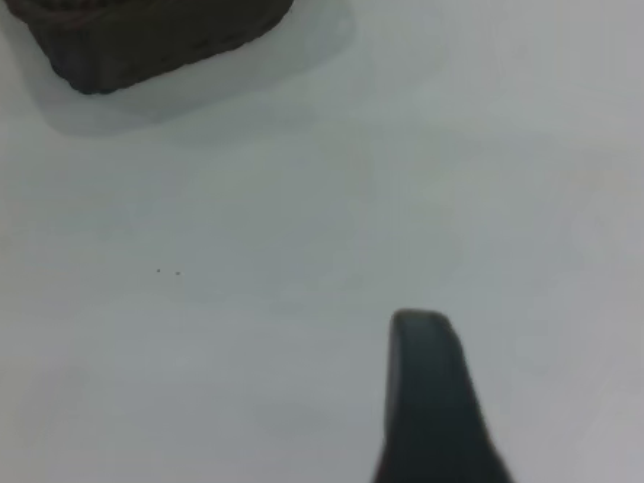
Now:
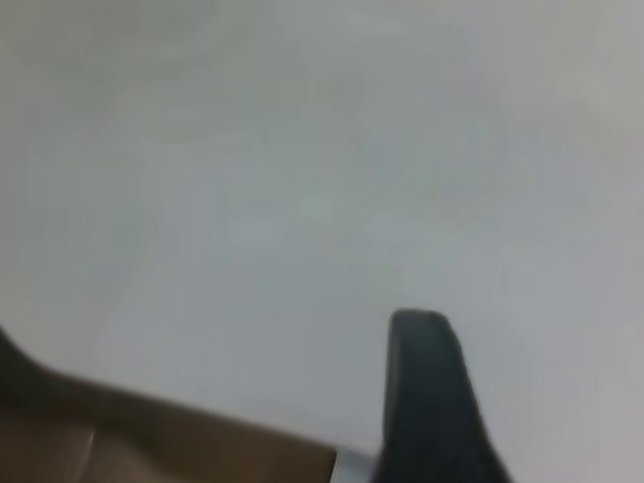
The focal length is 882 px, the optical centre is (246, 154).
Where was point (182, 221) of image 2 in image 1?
[103, 360]
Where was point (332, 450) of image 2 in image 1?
out of view
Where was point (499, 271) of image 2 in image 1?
hidden
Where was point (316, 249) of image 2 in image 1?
[237, 369]
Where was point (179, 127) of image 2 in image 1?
[91, 268]
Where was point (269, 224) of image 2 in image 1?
[189, 351]
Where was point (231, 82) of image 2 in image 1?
[137, 219]
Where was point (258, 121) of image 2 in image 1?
[166, 252]
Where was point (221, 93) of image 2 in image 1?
[128, 231]
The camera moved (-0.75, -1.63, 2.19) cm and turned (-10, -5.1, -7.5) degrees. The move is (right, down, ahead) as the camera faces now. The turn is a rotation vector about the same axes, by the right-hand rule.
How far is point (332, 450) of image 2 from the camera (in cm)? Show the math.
In image 1: out of view, so can't triangulate
Depth by eye ≈ 39.3 cm
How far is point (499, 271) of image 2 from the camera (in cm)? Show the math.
In image 1: hidden, so can't triangulate
Depth by eye ≈ 42.4 cm
